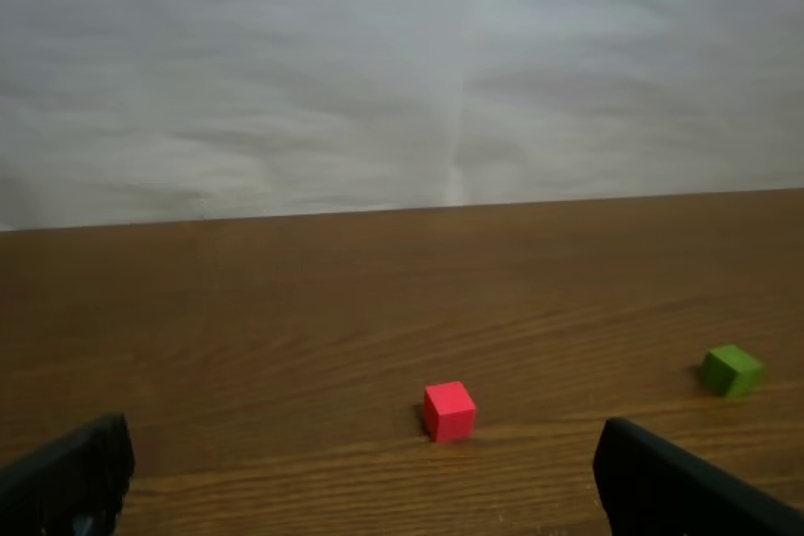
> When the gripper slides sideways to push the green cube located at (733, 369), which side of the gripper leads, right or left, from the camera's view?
right
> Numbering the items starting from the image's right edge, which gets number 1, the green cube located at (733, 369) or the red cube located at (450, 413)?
the green cube
